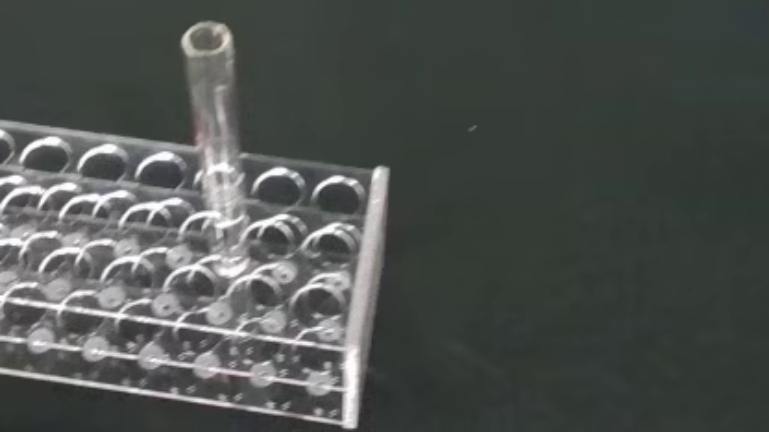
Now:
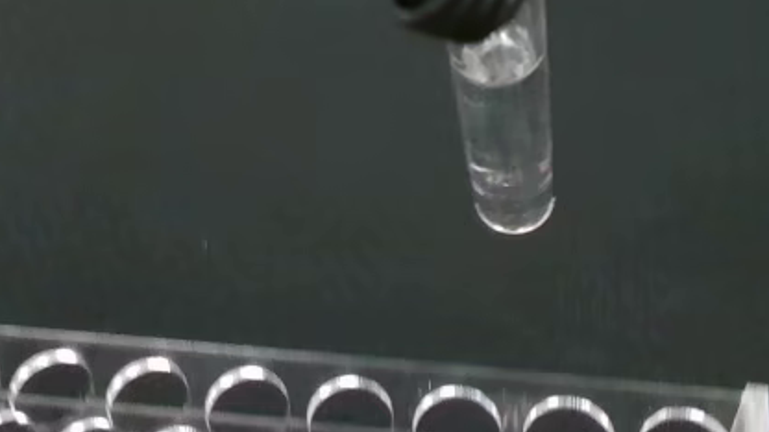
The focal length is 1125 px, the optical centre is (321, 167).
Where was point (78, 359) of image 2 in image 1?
[3, 135]
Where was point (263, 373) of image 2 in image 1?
[114, 149]
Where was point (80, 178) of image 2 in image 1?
[6, 31]
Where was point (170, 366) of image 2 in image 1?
[59, 142]
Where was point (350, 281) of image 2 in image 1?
[184, 111]
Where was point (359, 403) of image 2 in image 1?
[167, 170]
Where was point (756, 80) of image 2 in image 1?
out of view
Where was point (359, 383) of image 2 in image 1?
[170, 159]
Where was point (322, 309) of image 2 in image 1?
[164, 127]
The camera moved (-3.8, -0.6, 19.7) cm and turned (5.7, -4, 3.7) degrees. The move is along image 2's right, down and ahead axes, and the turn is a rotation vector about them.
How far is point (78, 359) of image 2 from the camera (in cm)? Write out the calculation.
Same point in image 1: (3, 135)
Lens distortion: small
Without the rotation = (3, 135) rotated by (-5.7, 4, -3.7) degrees = (88, 264)
Shift in y = 264 - 359 = -95 px
Pixels from centre = 264 - 167 = 97 px
Depth = (focal length * move down - pixels from centre * move ahead) / shift = (1125 * (-0.6) - 97 * 19.7) / (-95) = (-675 - 1910.9) / (-95) = -2585.9 / (-95) = 27.2 cm
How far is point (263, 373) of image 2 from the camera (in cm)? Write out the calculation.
Same point in image 1: (114, 149)
Lens distortion: small
Without the rotation = (114, 149) rotated by (-5.7, 4, -3.7) degrees = (197, 272)
Shift in y = 272 - 373 = -101 px
Pixels from centre = 272 - 167 = 105 px
Depth = (focal length * move down - pixels from centre * move ahead) / shift = (1125 * (-0.6) - 105 * 19.7) / (-101) = (-675 - 2068.5) / (-101) = -2743.5 / (-101) = 27.2 cm
